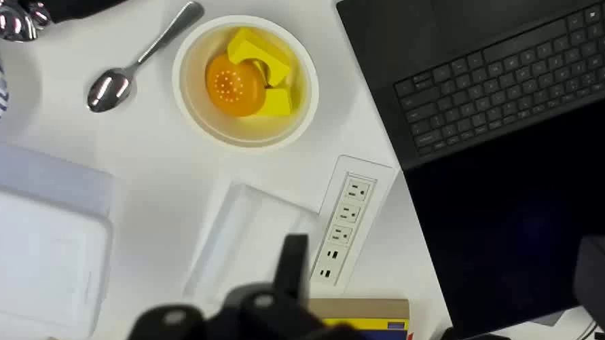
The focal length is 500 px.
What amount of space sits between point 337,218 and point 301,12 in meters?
0.292

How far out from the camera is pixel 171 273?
778mm

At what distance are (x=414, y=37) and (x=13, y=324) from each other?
30.45 inches

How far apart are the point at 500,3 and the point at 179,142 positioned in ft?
1.386

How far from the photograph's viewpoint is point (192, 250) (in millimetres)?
753

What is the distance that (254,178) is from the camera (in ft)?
2.254

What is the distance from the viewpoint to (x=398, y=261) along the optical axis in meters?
0.753

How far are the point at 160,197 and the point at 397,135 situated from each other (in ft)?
1.098

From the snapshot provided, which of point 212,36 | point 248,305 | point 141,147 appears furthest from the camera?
point 141,147

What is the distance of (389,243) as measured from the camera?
0.738 m

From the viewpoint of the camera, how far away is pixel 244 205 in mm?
710

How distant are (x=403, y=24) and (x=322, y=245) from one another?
340 millimetres

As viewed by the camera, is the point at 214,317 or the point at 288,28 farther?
the point at 288,28

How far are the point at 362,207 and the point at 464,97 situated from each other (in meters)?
0.208

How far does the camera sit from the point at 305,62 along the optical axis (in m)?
0.546

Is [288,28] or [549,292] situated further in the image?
[288,28]

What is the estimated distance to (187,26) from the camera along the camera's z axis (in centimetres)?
58.4

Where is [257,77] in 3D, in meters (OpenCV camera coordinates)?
(-0.050, -0.105, 0.584)

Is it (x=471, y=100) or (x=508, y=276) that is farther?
(x=471, y=100)

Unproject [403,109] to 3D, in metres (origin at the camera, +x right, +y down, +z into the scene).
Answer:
(0.128, -0.076, 0.626)

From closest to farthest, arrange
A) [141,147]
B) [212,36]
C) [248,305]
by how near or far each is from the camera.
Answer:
[248,305]
[212,36]
[141,147]

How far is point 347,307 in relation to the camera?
79.1 cm

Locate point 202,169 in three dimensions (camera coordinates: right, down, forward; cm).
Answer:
(-13.2, 0.0, 68.1)
